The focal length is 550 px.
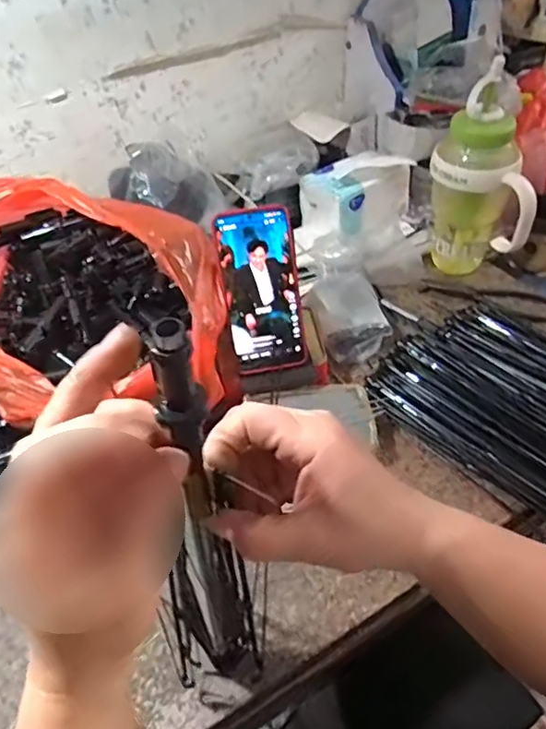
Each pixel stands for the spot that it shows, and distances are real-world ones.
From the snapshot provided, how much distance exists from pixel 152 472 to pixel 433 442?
1.367 ft

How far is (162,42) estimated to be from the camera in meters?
0.73

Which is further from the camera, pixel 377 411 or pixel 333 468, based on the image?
pixel 377 411

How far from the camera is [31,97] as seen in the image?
0.69 m

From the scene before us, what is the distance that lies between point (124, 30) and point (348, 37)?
14.92 inches

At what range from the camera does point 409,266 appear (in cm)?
78.3

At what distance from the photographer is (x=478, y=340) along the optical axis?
638 mm

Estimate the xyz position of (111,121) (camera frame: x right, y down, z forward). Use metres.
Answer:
(-0.227, -0.342, 0.760)

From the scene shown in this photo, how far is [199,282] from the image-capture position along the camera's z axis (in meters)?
0.55

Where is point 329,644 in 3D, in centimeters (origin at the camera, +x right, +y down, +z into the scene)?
(4.6, 22.5, 44.9)

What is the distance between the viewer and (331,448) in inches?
9.74

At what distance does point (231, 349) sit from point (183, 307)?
65 millimetres

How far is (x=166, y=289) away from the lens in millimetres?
557

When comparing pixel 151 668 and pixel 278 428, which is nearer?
pixel 278 428

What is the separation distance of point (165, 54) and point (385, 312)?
18.44 inches

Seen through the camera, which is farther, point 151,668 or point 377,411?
point 377,411

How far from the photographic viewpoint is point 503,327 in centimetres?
66.4

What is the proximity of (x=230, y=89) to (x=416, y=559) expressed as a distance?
77.9 centimetres

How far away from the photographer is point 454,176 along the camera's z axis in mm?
665

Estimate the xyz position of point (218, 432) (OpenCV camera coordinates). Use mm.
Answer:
(-26, 31, 258)

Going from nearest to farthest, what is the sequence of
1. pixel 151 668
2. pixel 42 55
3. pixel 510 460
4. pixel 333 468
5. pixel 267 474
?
pixel 333 468, pixel 267 474, pixel 151 668, pixel 510 460, pixel 42 55

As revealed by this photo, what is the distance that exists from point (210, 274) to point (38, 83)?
380 mm

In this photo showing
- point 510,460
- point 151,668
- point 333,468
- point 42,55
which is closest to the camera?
point 333,468
